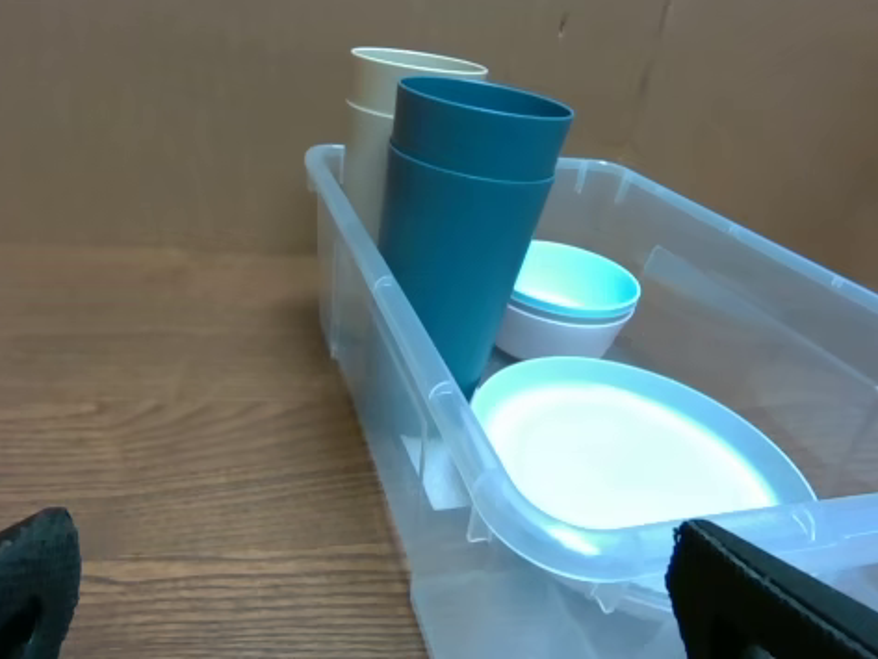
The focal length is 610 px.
[INFO] the blue bowl at (572, 286) side relative to gripper (left/right): Right.
[INFO] horizontal and vertical end effector correction for the dark blue cup at (481, 129): 47 millimetres right; 33 millimetres up.
[INFO] fingertip approach distance the blue bowl at (572, 286): 371 millimetres.
[INFO] the container at (832, 368) left-right relation to gripper: Right.
